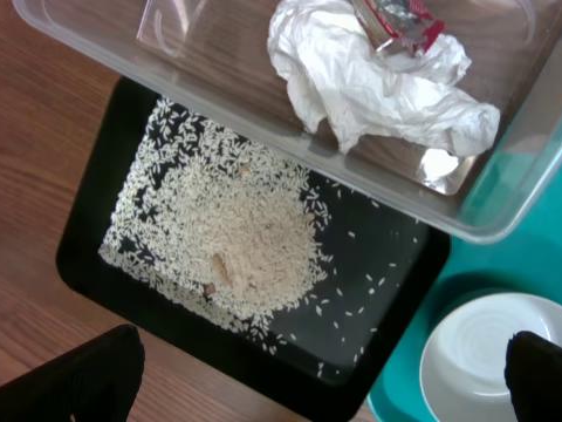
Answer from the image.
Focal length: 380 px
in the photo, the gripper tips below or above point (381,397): above
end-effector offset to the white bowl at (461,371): right 107 mm, down 173 mm and forward 144 mm
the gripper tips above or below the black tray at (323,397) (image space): above
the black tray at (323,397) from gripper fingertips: 257 mm
